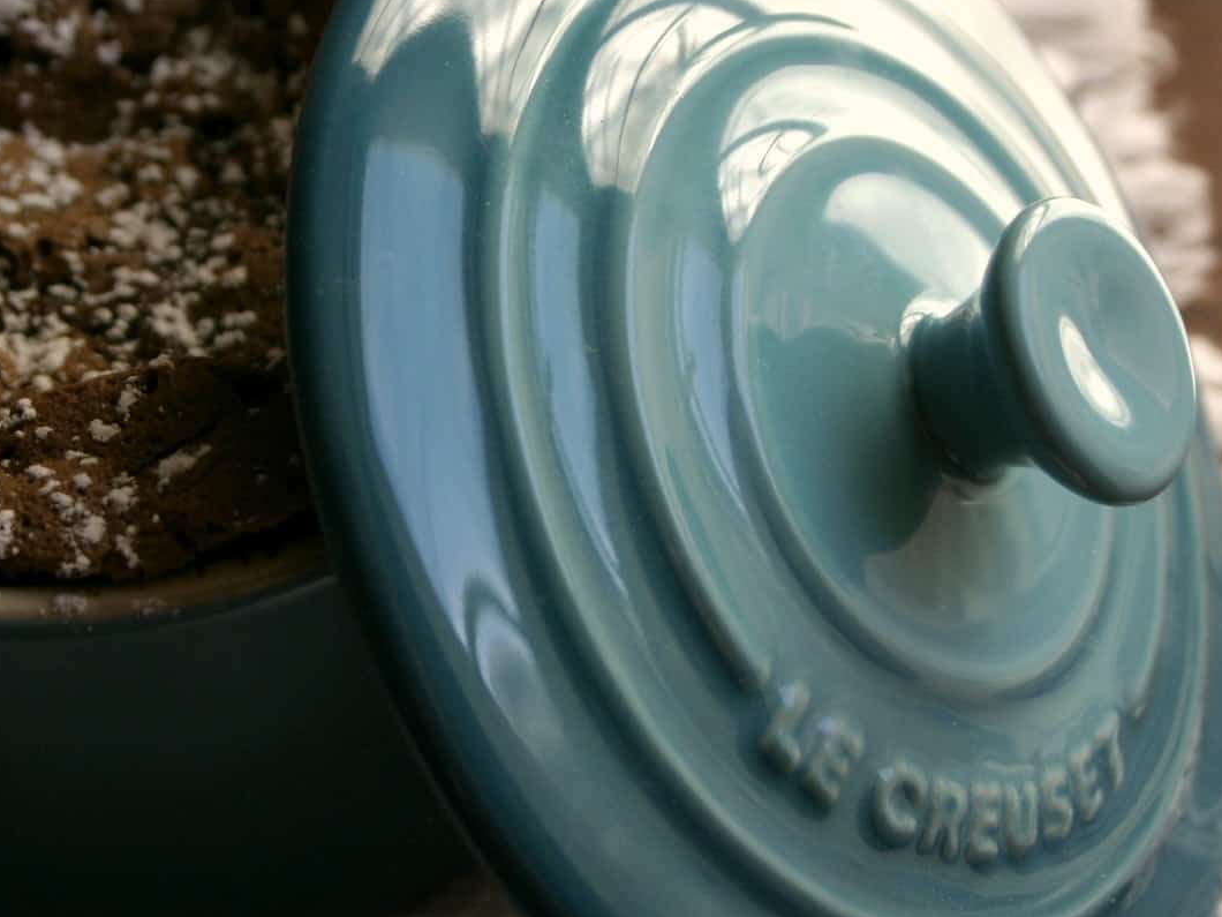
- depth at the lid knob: 25.1cm
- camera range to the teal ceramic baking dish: 24.2cm
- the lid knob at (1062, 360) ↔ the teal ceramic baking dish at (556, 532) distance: 4.2cm
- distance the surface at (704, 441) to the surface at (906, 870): 3.7cm
